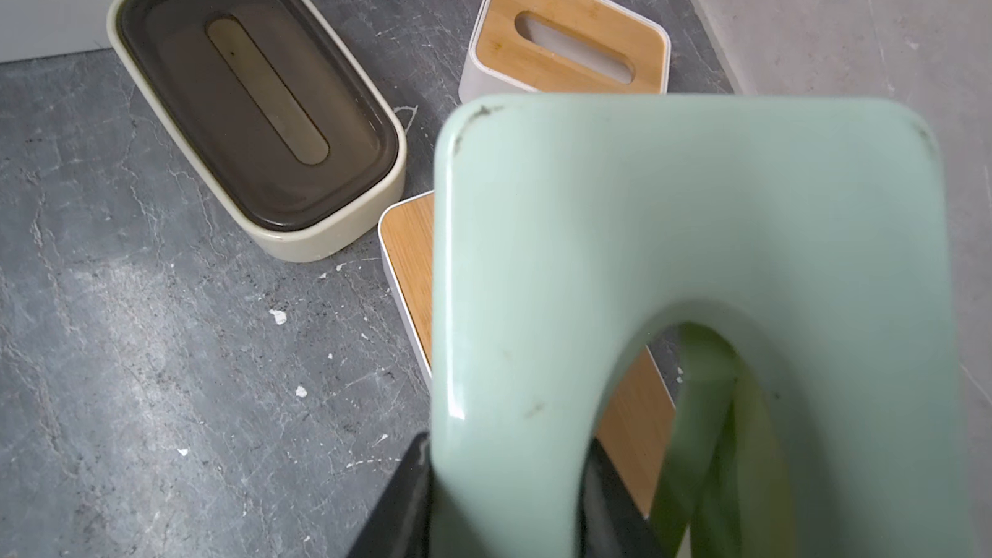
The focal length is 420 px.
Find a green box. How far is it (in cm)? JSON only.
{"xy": [678, 231], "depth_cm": 8.5}
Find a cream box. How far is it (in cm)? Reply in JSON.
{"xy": [261, 103], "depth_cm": 27.3}
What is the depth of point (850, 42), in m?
0.409
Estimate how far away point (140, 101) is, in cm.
31.2
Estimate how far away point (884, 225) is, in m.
0.087
